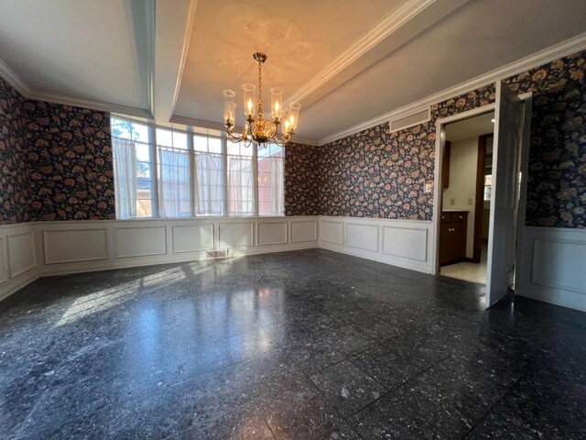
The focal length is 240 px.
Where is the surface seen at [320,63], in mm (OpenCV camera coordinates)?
(323, -1804, 2719)

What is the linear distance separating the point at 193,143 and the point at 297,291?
12.1 feet

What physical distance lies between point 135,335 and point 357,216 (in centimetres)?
425

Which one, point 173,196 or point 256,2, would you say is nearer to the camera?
point 256,2

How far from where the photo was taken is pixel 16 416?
4.00 feet

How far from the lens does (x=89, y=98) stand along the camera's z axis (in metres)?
3.72

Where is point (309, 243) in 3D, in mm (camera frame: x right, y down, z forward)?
(439, 605, 6098)

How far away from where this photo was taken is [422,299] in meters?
2.73

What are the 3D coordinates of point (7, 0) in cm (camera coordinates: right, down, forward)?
(-232, -178, 191)

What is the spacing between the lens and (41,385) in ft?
4.71

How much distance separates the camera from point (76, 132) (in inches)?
148

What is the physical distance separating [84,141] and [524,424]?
18.8 feet

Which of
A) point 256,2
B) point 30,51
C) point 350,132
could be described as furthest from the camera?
point 350,132

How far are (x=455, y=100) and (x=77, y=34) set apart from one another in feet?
14.9

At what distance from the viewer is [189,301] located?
269 centimetres

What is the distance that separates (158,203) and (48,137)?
1761 mm

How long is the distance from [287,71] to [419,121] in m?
2.31

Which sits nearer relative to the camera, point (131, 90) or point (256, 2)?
point (256, 2)

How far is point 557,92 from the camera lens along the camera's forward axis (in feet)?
8.31

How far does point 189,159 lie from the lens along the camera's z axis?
15.5ft

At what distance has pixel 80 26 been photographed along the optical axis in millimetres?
2201

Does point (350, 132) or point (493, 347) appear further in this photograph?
point (350, 132)

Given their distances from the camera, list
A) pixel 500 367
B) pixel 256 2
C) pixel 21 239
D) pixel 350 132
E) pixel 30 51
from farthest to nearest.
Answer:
pixel 350 132
pixel 21 239
pixel 30 51
pixel 256 2
pixel 500 367
